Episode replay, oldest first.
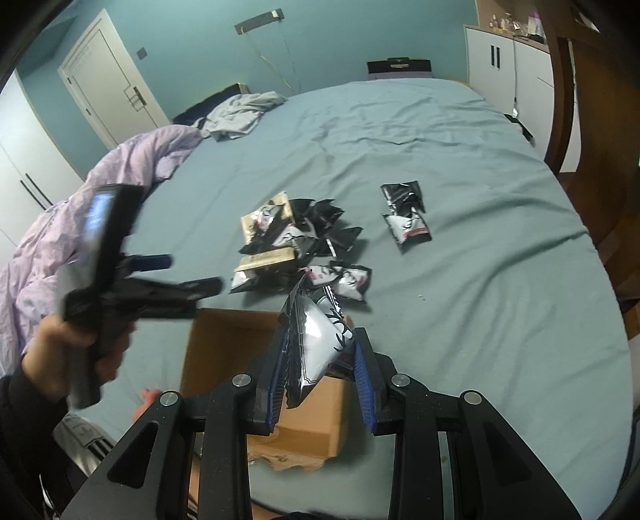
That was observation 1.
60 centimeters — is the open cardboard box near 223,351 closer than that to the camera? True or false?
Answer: True
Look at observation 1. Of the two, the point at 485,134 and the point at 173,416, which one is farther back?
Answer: The point at 485,134
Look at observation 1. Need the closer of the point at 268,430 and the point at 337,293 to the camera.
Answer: The point at 268,430
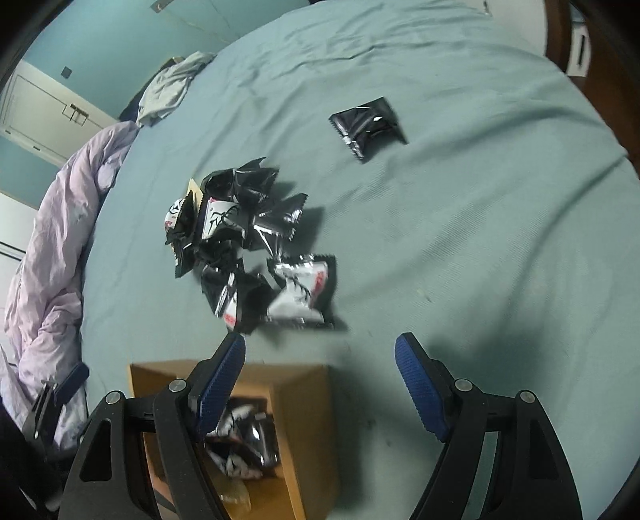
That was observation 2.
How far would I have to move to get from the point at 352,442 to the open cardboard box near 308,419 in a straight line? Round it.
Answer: 6 centimeters
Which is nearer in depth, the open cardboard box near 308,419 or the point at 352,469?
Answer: The open cardboard box near 308,419
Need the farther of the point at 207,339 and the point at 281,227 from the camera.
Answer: The point at 207,339
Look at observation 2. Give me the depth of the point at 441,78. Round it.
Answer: 20 centimeters
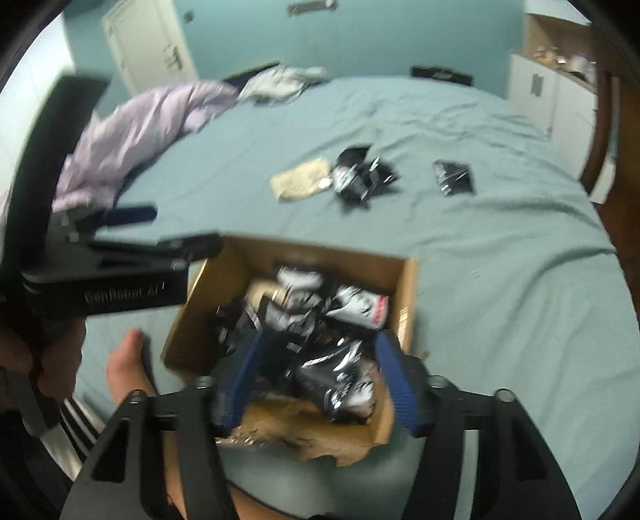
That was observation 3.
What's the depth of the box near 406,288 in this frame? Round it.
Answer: 16 centimeters
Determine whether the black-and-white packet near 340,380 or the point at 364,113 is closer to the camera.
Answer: The black-and-white packet near 340,380
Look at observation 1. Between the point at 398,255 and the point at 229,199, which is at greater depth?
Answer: The point at 229,199
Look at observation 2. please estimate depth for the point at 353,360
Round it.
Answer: 18 centimeters
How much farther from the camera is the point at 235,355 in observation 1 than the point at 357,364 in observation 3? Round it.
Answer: 14 centimeters
